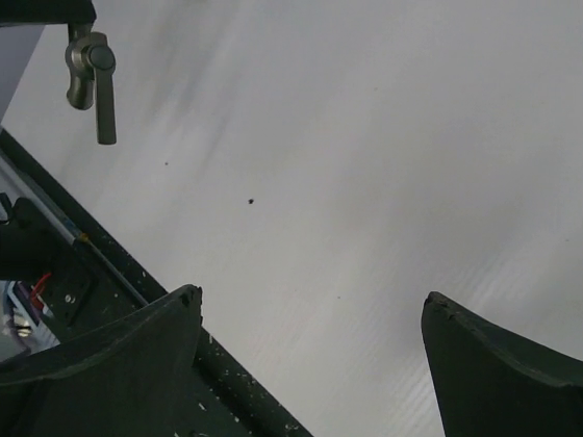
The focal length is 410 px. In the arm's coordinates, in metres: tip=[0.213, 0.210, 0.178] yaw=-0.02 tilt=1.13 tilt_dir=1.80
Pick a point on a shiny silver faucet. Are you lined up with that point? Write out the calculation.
Shiny silver faucet: at (90, 56)
Where the gripper would land if lowered vertically: (416, 313)
Offset right in the image: about -0.189 m
Offset up in the image: about 0.175 m
Image right, in the arm's axes = (cos(yaw), sin(yaw)) = (cos(-0.02), sin(-0.02)) = (1.000, -0.020)
Image up, in the arm's axes = (-sin(yaw), cos(yaw)) = (0.020, 1.000)
Move = offset right * image right + offset up * image up = -0.189 * (1.000, -0.020) + 0.175 * (0.020, 1.000) = (-0.185, 0.179) m
New position = tip + move = (0.213, 0.210) + (-0.185, 0.179) = (0.028, 0.389) m
Length of the move = sqrt((-0.185)^2 + 0.179^2) = 0.257 m
Lined up (within 0.02 m)? 0.257 >= 0.02, so no
